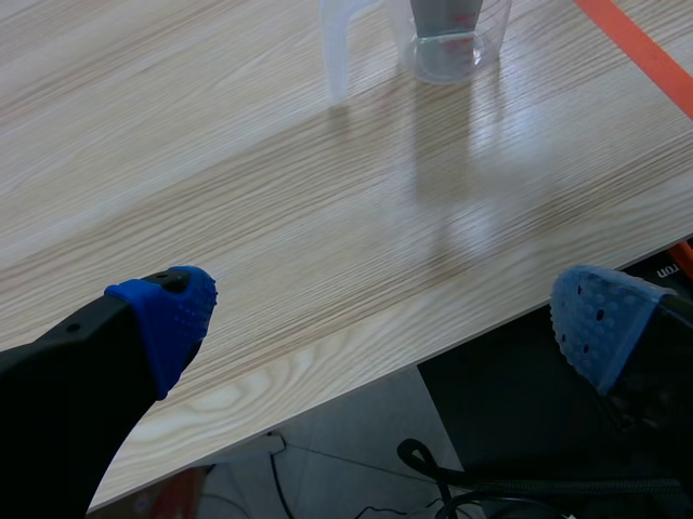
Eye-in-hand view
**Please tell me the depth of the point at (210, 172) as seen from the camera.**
About 33.1 centimetres.

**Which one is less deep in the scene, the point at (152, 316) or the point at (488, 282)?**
The point at (152, 316).

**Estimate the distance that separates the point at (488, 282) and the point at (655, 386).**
About 18.0 centimetres.

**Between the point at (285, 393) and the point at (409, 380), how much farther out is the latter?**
About 69.7 centimetres.

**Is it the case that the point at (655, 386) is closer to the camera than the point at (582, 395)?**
Yes.

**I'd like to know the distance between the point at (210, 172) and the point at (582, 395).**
About 41.1 centimetres.

